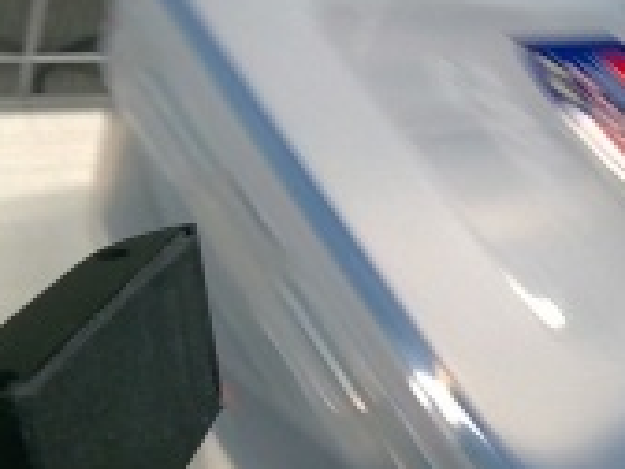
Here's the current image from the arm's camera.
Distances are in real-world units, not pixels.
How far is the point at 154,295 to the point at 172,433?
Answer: distance from the point at 154,295 to the point at 172,433 is roughly 1.6 cm
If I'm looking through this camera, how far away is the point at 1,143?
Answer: The range from the camera to the point at 1,143 is 44.4 cm.
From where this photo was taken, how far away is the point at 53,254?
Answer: The camera is separated from the point at 53,254 by 41.0 cm.
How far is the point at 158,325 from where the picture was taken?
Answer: The point at 158,325 lies at roughly 8.8 cm from the camera.
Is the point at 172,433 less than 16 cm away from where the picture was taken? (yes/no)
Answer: yes
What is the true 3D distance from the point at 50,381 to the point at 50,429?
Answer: distance from the point at 50,381 to the point at 50,429 is roughly 0.4 cm
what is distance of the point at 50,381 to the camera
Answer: The camera depth at the point at 50,381 is 7.1 cm.
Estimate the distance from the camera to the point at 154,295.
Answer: As far as I can tell, the point at 154,295 is 8.8 cm from the camera.
